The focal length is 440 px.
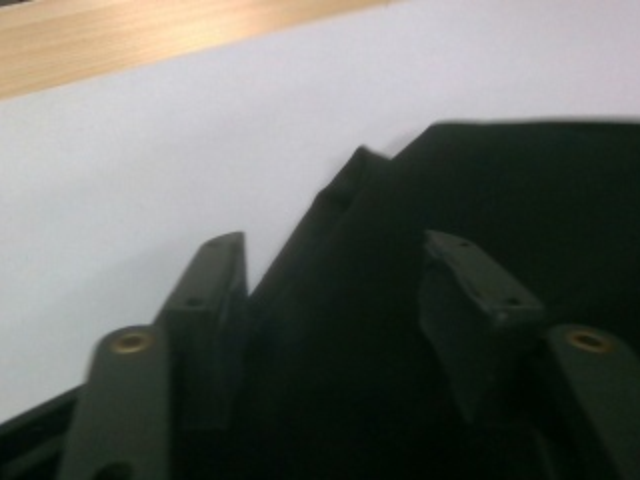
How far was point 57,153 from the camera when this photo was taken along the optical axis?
0.149m

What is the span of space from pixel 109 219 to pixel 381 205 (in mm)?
89

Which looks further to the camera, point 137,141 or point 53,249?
point 137,141

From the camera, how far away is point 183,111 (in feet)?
0.541

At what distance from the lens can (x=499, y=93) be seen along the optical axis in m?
0.189

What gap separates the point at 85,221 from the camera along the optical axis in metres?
0.137

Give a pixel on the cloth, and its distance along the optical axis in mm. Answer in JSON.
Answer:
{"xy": [551, 223], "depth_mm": 149}

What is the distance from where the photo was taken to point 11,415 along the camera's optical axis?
0.107 metres

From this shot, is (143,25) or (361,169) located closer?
(361,169)

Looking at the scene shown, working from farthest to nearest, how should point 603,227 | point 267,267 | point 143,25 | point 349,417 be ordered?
1. point 143,25
2. point 603,227
3. point 267,267
4. point 349,417

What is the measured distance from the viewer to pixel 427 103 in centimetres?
18.1

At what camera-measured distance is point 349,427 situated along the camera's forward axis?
0.308 ft

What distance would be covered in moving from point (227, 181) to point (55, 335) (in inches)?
2.83

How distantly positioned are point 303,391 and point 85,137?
0.404 ft

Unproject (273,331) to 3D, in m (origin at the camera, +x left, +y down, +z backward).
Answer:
(0.012, 0.022, -0.106)

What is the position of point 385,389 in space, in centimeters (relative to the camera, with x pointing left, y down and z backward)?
(-1.4, 3.3, -9.8)

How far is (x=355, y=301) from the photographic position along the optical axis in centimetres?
11.4
